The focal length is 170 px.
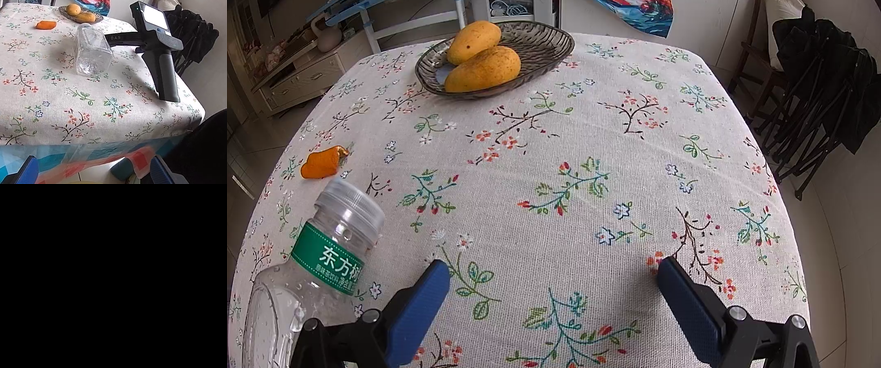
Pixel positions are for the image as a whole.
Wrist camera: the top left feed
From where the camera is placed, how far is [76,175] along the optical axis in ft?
1.775

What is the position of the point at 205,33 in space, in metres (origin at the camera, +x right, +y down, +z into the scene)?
(0.683, -0.446, 1.040)

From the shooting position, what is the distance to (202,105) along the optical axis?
1342 millimetres

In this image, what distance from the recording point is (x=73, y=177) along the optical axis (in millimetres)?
529

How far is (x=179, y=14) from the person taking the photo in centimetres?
117.3

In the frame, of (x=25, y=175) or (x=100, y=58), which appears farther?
(x=100, y=58)

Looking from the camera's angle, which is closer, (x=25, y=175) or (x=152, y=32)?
(x=25, y=175)

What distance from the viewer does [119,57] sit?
39.5 centimetres

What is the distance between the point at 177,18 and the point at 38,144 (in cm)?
132.0

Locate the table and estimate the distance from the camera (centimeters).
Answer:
(51, 89), 22.2 centimeters

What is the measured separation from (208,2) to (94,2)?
3.506 ft

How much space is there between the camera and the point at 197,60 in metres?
1.130

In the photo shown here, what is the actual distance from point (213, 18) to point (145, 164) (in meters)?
1.438

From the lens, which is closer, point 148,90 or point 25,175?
point 25,175

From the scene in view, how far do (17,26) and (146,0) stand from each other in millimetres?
1458

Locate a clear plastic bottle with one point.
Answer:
(93, 53)

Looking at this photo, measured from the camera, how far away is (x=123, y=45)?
0.348 metres

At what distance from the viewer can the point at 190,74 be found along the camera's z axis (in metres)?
1.464

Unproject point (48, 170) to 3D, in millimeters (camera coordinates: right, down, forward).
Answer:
(-122, 148, 275)
